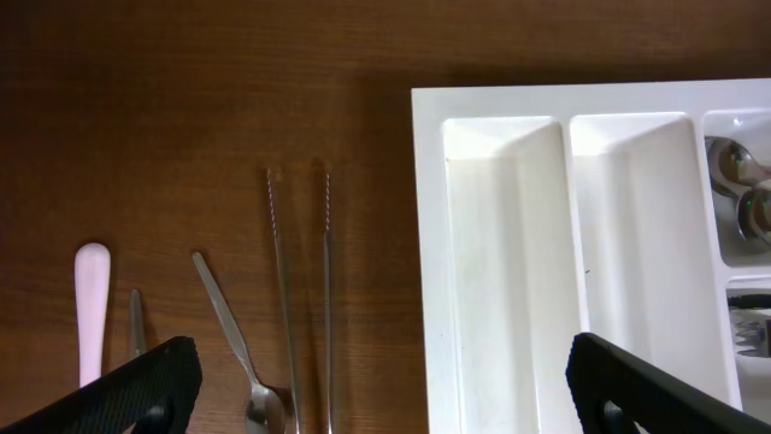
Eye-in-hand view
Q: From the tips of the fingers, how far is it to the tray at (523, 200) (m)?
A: About 0.210 m.
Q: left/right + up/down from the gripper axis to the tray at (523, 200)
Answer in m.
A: 0.097 m right; 0.038 m down.
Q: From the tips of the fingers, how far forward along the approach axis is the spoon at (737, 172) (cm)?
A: About 17.8 cm.
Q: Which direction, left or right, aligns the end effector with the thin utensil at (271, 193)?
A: Left.
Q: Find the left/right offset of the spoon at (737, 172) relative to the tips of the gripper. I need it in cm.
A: 23.7 cm right.
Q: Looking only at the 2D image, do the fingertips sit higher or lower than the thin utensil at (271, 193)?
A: Lower.
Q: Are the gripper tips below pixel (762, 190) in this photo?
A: Yes.
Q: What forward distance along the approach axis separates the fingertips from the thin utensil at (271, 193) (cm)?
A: About 18.5 cm.
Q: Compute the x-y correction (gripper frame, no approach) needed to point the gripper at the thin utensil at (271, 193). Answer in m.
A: 0.081 m left; 0.034 m down.
